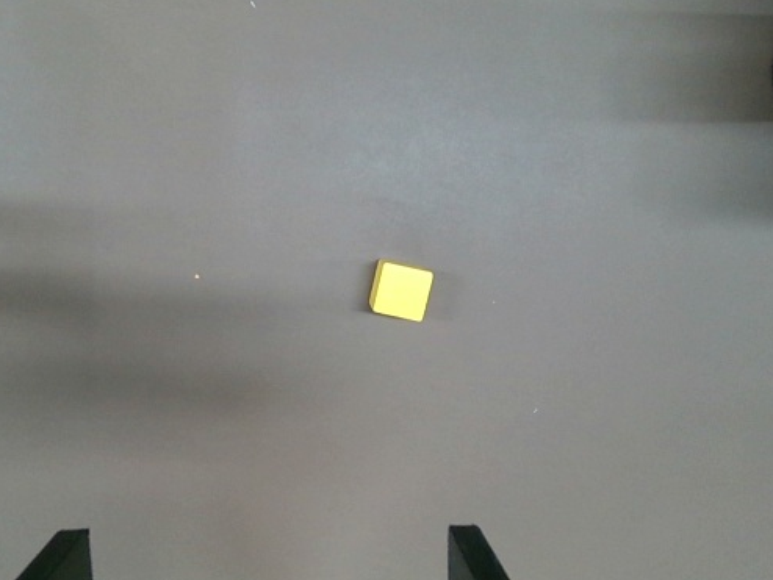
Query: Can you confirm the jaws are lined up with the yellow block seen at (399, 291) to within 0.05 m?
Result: No
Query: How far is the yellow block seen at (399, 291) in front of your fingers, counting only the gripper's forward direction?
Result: The yellow block seen at (399, 291): 0.432 m.
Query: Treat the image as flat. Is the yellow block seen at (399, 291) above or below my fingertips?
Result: In the image, the yellow block seen at (399, 291) is above the fingertips.
